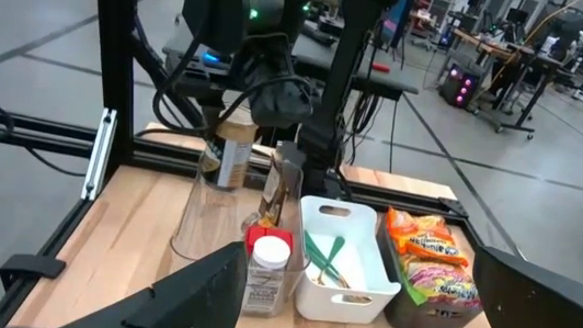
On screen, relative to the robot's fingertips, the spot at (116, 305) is lower.
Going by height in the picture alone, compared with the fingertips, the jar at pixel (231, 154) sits higher.
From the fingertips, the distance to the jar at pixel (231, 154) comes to 0.381 metres.
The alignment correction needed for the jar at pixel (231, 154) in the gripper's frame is 0.137 metres left and 0.049 metres down.
